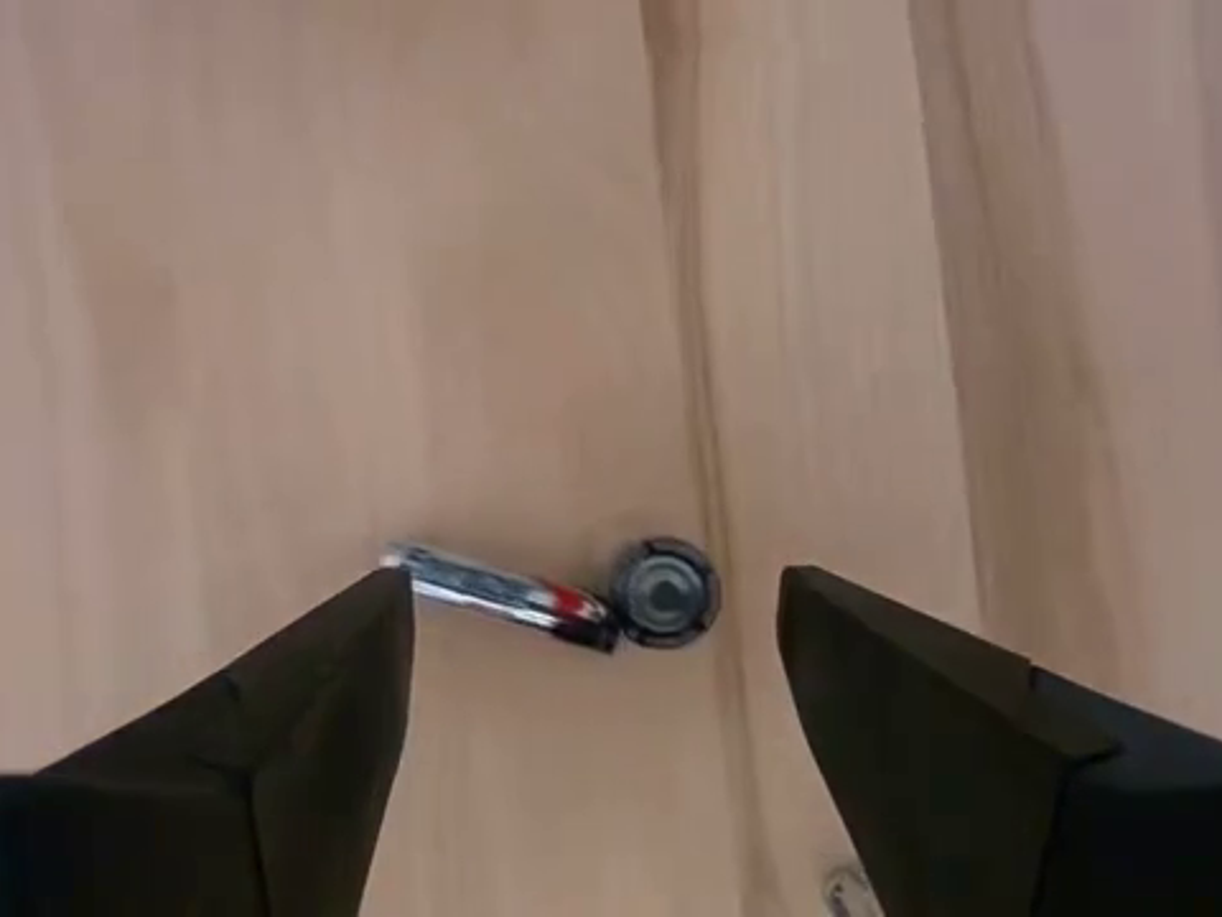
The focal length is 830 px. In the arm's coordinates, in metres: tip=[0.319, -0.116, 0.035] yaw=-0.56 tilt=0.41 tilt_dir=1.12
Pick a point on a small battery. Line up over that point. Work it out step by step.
Small battery: pixel (558, 610)
Where the gripper would land: (596, 587)
Error right in the picture ≈ -0.006 m
Error up in the picture ≈ -0.004 m
Picture right, in the arm's axes = (cos(yaw), sin(yaw)) = (cos(-0.56), sin(-0.56)) = (0.847, -0.531)
Picture up, in the arm's axes = (-sin(yaw), cos(yaw)) = (0.531, 0.847)
Move = error right × picture right + error up × picture up = -0.006 × (0.847, -0.531) + (-0.004) × (0.531, 0.847) = (-0.007, 0.000) m
Goal = tip + move = (0.319, -0.116) + (-0.007, 0.000) = (0.312, -0.116) m
Distance to move = √((-0.007)² + 0.000²) = 0.007 m
Lined up already (within 0.02 m)? 0.007 < 0.02, so yes
